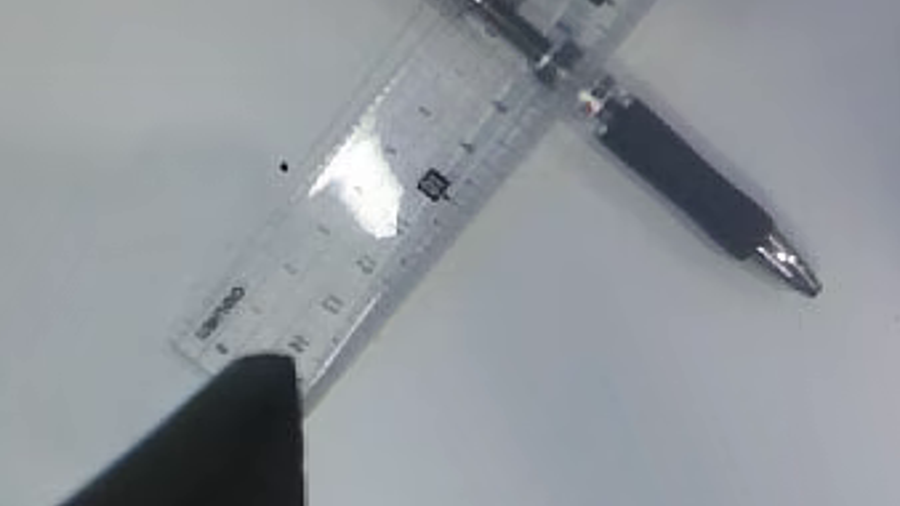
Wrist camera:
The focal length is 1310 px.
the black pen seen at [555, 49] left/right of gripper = Left
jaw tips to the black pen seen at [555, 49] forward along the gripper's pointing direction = 14.6 centimetres
